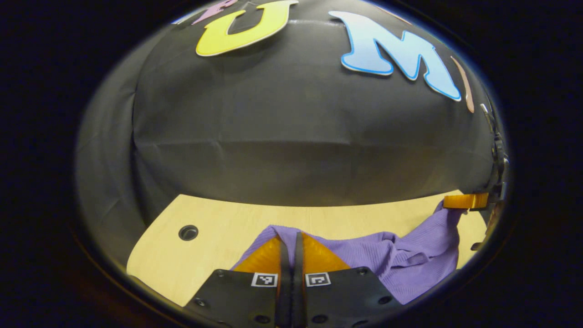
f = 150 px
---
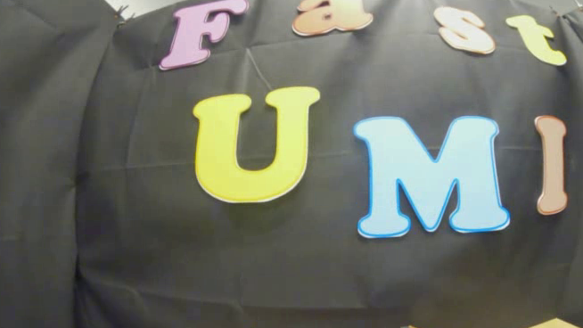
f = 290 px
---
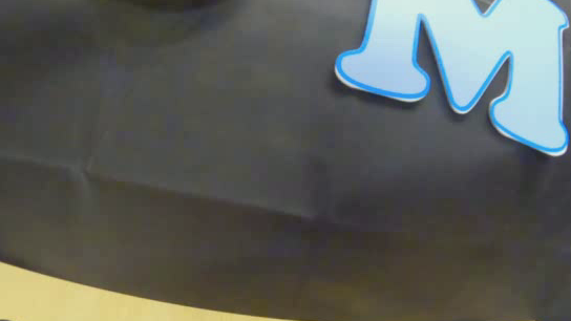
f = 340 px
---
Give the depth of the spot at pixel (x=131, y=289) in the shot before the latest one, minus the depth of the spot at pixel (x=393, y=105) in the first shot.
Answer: 48.5 cm
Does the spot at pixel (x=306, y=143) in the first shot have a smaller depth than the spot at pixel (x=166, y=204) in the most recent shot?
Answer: yes
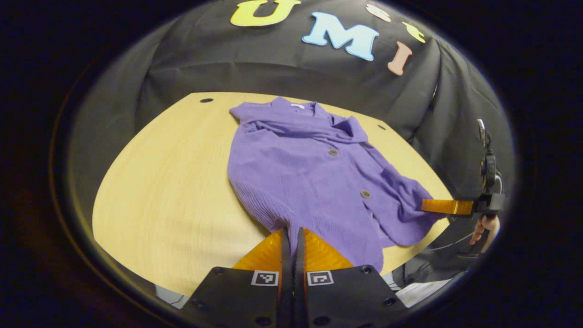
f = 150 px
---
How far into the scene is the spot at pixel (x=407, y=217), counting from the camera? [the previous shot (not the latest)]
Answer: ~44.9 cm
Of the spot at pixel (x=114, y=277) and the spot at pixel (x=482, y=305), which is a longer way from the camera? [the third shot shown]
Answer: the spot at pixel (x=482, y=305)
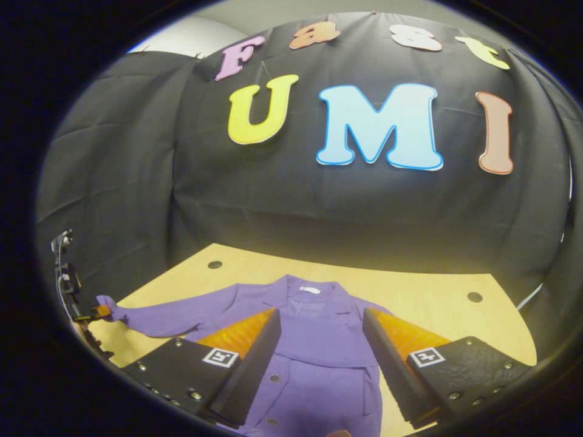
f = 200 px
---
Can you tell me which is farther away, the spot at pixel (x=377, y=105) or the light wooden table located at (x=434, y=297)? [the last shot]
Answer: the spot at pixel (x=377, y=105)
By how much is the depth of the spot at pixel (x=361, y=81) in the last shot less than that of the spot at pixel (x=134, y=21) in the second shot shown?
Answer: 68.3 cm
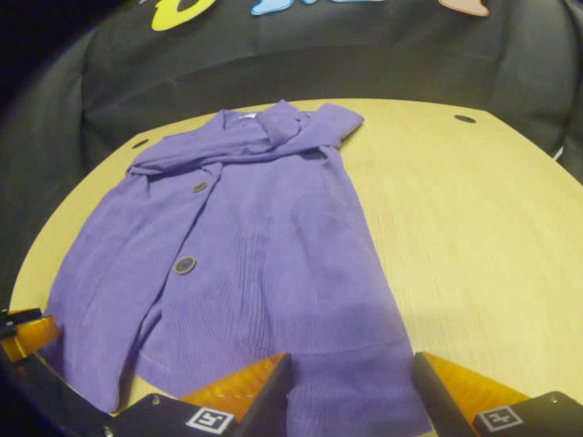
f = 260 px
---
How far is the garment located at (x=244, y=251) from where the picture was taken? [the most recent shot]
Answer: ~21.1 cm
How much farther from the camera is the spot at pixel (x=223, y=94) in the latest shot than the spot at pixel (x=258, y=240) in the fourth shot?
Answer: 48.1 cm
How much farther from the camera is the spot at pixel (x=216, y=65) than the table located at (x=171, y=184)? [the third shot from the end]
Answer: ~34.1 cm
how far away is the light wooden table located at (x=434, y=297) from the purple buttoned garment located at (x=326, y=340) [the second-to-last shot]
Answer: ~31.2 cm
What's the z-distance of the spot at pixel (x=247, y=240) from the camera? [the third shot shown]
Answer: ~43.8 cm
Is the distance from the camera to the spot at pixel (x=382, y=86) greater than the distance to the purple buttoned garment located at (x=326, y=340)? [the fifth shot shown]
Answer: yes
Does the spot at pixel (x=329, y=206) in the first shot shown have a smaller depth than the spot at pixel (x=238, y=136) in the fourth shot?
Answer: no
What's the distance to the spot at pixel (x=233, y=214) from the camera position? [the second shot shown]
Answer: ~71.4 cm
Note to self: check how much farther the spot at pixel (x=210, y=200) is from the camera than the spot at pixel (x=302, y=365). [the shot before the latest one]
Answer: ~57.6 cm
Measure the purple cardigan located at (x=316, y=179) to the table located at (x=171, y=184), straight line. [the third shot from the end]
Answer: ~28.0 cm
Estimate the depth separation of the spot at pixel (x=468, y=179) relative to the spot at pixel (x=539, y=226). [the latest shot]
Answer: ~7.9 cm
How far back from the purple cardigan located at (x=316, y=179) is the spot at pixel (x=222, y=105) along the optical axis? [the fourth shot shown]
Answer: ~21.4 cm
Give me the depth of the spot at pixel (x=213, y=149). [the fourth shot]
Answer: ~29.9 cm
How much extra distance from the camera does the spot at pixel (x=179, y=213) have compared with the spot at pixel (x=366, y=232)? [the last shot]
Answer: ~6.7 cm
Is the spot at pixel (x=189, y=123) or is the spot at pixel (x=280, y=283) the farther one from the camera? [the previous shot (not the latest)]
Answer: the spot at pixel (x=189, y=123)
